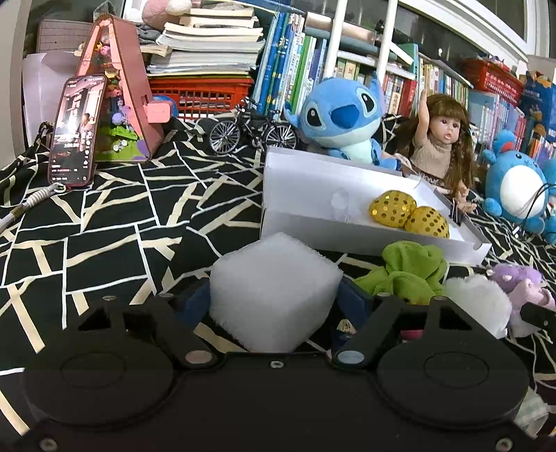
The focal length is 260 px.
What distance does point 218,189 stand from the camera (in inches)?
12.63

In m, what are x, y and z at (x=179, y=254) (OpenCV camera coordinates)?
(-0.081, 0.029, 0.208)

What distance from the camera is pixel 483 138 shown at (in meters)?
0.537

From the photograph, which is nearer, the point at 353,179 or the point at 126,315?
the point at 126,315

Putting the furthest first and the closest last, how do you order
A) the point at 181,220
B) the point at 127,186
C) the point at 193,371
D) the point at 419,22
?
1. the point at 419,22
2. the point at 127,186
3. the point at 181,220
4. the point at 193,371

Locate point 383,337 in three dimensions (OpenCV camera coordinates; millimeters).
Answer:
(31, 34, 65)

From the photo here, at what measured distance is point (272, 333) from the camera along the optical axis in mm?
114

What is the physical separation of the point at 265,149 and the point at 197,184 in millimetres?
198

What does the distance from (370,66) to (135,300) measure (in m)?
0.592

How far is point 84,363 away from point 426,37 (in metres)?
1.066

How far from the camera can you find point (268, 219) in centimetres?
23.2

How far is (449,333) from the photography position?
2.30 inches

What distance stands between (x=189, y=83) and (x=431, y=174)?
53.2 centimetres

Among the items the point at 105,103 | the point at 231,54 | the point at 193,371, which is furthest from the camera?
the point at 231,54

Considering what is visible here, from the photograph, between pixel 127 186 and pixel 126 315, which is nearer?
pixel 126 315

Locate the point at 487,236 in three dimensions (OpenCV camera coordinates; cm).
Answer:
(38.9, 3.1, 35.9)

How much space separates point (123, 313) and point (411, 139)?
0.593 m

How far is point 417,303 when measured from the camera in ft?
0.462

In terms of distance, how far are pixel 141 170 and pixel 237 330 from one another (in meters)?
0.310

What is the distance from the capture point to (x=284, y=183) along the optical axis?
0.374 m

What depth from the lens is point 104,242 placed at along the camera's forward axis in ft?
0.655

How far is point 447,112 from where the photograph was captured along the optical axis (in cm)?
40.8

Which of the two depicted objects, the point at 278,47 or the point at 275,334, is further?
the point at 278,47
